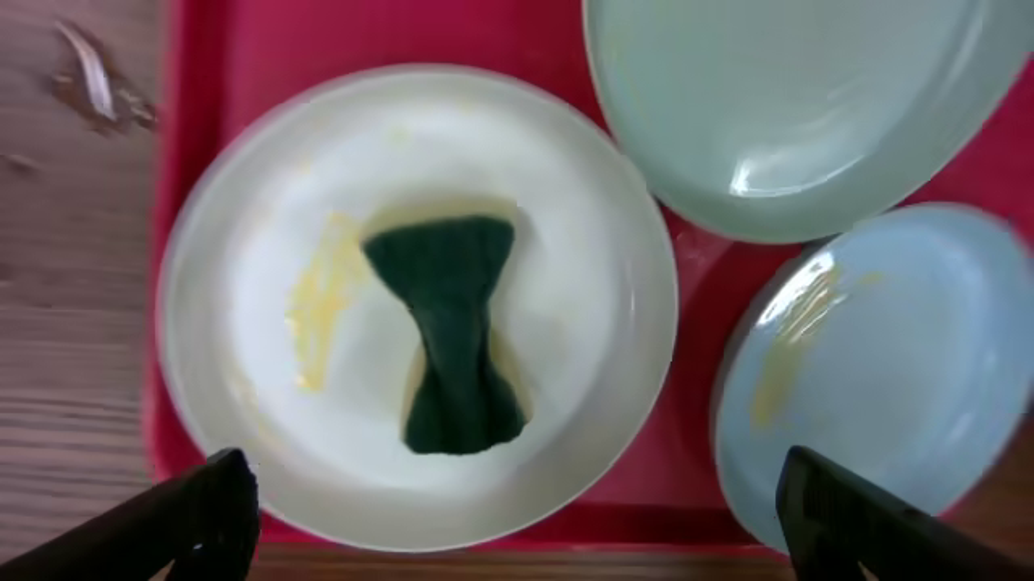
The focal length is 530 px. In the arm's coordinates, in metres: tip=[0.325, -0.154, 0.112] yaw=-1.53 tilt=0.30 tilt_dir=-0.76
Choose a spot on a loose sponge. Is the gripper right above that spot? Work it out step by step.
Loose sponge: at (448, 330)
Spot straight below the gripper: (458, 325)
Error right in the picture ≈ -0.004 m
Error up in the picture ≈ -0.002 m
Picture right, in the arm's axes = (cos(yaw), sin(yaw)) = (cos(-1.53), sin(-1.53)) = (0.041, -0.999)
Picture up, in the arm's axes = (-sin(yaw), cos(yaw)) = (0.999, 0.041)
Move = error right * picture right + error up * picture up = -0.004 * (0.041, -0.999) + (-0.002) * (0.999, 0.041) = (-0.002, 0.004) m
New position = tip + move = (0.325, -0.154) + (-0.002, 0.004) = (0.323, -0.150) m
Length of the move = sqrt((-0.002)^2 + 0.004^2) = 0.004 m
Lined up (within 0.02 m)? 0.004 < 0.02, so yes
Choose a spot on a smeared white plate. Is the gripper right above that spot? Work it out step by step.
Smeared white plate: at (260, 242)
Spot straight below the gripper: (458, 325)
Error right in the picture ≈ -0.067 m
Error up in the picture ≈ 0.026 m
Picture right, in the arm's axes = (cos(yaw), sin(yaw)) = (cos(-1.53), sin(-1.53)) = (0.041, -0.999)
Picture up, in the arm's axes = (-sin(yaw), cos(yaw)) = (0.999, 0.041)
Move = error right * picture right + error up * picture up = -0.067 * (0.041, -0.999) + 0.026 * (0.999, 0.041) = (0.023, 0.068) m
New position = tip + move = (0.325, -0.154) + (0.023, 0.068) = (0.348, -0.086) m
Length of the move = sqrt(0.023^2 + 0.068^2) = 0.072 m
Lined up (within 0.02 m)? 0.072 >= 0.02, so no
